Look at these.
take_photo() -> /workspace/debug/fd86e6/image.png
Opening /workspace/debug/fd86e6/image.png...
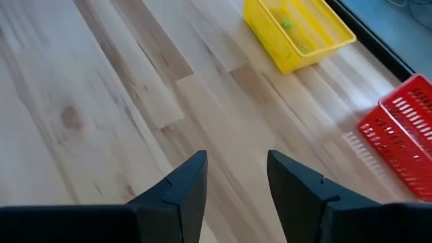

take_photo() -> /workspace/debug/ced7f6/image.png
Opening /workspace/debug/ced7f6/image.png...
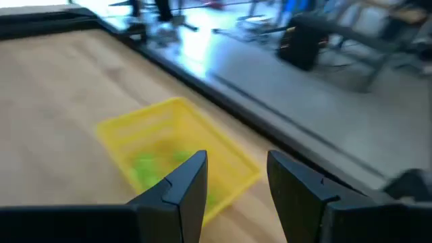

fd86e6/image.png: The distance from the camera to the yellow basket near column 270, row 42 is 32 centimetres.
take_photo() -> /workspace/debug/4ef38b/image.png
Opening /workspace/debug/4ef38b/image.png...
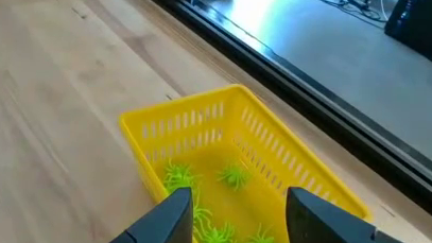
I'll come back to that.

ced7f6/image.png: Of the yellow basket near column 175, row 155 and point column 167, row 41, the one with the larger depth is point column 167, row 41.
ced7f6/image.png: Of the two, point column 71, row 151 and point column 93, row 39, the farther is point column 93, row 39.
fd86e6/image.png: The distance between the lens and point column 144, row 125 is 25 centimetres.
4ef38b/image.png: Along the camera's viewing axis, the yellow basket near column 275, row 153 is 27 centimetres out.
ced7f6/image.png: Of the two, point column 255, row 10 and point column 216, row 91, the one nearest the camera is point column 216, row 91.
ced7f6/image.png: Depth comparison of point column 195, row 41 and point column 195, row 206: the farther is point column 195, row 41.
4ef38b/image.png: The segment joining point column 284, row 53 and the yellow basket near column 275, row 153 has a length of 213 centimetres.
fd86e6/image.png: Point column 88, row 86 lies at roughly 26 centimetres from the camera.
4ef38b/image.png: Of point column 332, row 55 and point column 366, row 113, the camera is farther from point column 332, row 55.
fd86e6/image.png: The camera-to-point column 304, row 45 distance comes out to 36 centimetres.
